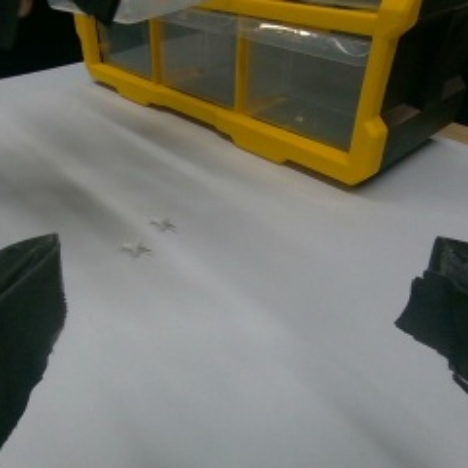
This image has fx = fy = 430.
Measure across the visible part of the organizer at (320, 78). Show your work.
Actual size ≈ 34.2 cm
Edge pixels: (119, 92), (461, 92)
Size in pixels = 461 - 119 = 342 px
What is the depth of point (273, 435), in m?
0.171
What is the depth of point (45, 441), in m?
0.173
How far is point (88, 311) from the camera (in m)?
0.230
